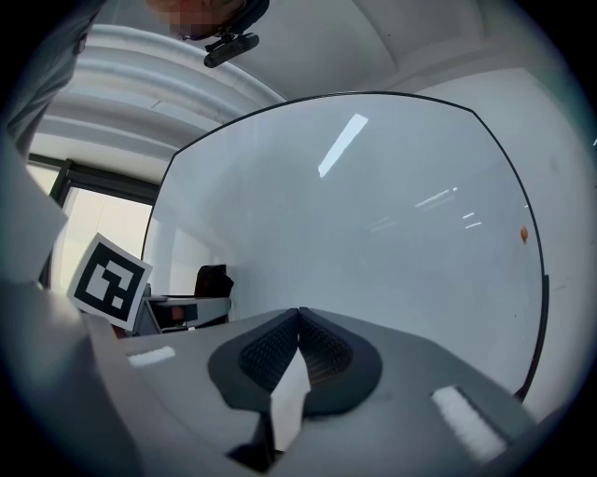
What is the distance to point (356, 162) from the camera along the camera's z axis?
22.1cm

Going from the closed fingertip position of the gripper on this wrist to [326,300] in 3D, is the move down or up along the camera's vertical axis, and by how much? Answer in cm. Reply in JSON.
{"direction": "down", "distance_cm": 3.2}

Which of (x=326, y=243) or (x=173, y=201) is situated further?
(x=173, y=201)

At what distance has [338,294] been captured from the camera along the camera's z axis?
17.8 centimetres

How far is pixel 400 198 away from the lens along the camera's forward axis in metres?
0.188

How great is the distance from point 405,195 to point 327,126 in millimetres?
220

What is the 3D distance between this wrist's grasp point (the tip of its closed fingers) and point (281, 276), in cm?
9.7

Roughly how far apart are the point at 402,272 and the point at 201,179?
1.563 feet

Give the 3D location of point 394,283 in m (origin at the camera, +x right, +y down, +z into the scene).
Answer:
(0.127, 0.062, 0.164)

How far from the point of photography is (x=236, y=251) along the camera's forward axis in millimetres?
231

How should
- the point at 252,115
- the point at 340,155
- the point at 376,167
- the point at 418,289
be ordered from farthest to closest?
the point at 252,115, the point at 340,155, the point at 376,167, the point at 418,289

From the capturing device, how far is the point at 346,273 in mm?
182

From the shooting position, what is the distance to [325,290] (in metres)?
0.183

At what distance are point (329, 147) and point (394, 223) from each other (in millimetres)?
182

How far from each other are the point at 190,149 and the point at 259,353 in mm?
646

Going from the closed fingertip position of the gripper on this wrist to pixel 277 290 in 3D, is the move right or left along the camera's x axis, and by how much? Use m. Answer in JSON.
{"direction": "left", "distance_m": 0.025}

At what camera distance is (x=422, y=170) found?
0.190m

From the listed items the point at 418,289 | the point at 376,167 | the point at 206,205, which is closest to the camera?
the point at 418,289

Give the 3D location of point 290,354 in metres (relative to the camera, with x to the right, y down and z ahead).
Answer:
(-0.006, 0.085, 0.085)

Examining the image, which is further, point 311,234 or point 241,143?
point 241,143

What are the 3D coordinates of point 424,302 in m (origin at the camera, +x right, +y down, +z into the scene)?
(0.173, 0.089, 0.146)

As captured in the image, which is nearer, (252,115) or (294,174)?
(294,174)

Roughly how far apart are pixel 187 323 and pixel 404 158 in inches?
15.90

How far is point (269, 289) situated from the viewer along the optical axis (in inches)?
7.91

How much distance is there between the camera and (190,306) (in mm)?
123

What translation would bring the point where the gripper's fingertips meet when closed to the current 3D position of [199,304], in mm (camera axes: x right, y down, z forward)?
(-108, 24, 27)
